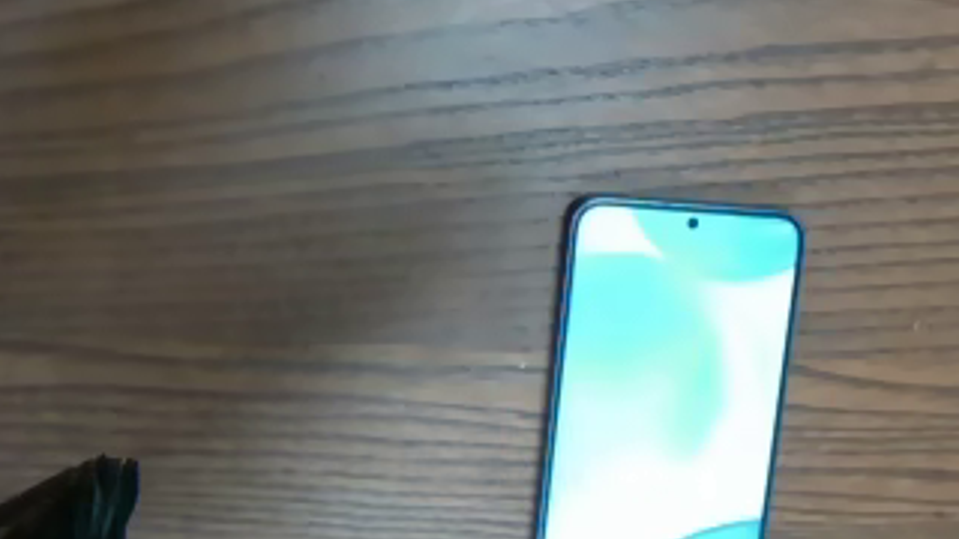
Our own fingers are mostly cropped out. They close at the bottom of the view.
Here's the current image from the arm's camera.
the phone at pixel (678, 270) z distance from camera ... 297 millimetres
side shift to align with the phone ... right by 25 millimetres
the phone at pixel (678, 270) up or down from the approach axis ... down
